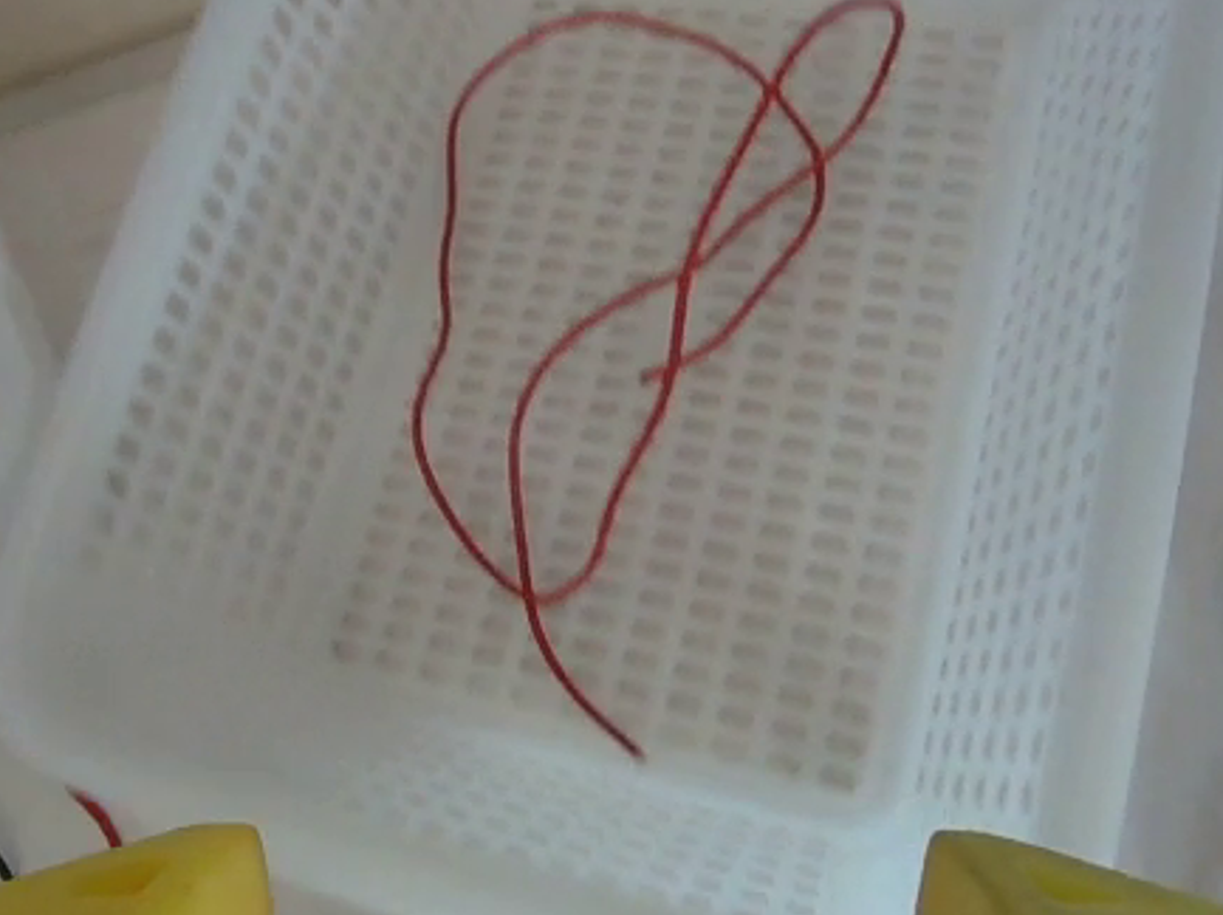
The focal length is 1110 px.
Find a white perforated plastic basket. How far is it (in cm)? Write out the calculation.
Location: (1066, 518)
Endpoints: (103, 276), (1183, 447)
Apparent size = √((1183 - 103)² + (447 - 276)²) = 1093 px
Actual size ≈ 26.6 cm
Depth = focal length × actual size / apparent size = 1110 × 26.6 / 1093 = 27.0 cm
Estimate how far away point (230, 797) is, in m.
0.251
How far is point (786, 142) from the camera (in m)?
0.373
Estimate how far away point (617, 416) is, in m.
0.360
